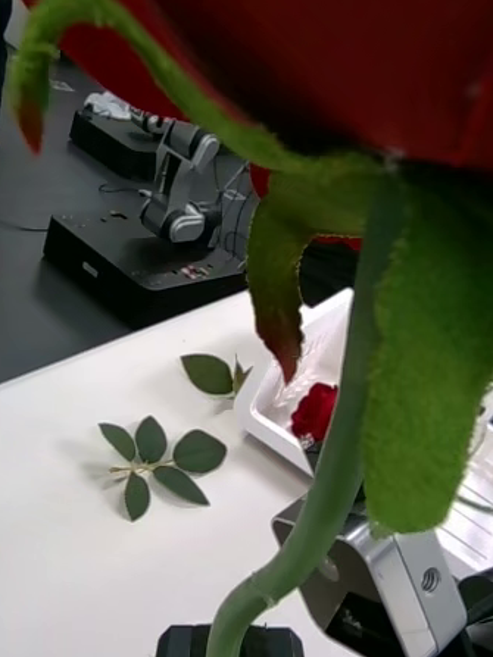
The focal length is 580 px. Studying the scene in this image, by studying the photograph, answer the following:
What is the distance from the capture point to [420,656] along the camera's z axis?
0.136 meters

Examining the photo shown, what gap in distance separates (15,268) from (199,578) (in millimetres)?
1997

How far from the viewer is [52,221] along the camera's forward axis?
2294 millimetres

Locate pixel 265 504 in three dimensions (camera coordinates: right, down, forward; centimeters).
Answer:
(1.9, 17.3, 55.6)

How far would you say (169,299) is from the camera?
2.195m

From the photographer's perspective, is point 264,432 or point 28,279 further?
point 28,279

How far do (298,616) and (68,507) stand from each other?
0.681 feet

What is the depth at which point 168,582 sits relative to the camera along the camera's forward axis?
0.439m

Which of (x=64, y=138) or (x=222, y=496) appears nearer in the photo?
(x=222, y=496)

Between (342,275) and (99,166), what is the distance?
259.5cm

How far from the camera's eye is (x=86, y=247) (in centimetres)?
221.2

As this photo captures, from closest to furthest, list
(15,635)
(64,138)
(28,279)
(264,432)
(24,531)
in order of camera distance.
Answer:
1. (15,635)
2. (24,531)
3. (264,432)
4. (28,279)
5. (64,138)

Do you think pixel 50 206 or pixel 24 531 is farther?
pixel 50 206

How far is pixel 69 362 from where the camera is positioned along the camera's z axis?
0.625 m

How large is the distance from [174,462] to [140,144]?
3.451 metres

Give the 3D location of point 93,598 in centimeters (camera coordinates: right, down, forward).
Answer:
(-11.0, 19.6, 40.3)

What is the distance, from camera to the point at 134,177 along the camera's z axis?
3.605 metres

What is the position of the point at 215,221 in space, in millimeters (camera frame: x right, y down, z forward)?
(-137, -470, 2563)

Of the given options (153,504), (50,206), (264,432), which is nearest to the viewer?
(153,504)

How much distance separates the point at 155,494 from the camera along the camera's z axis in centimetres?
51.1

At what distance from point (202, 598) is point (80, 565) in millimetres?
98

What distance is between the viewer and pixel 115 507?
48.1 cm

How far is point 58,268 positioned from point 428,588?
2.358m
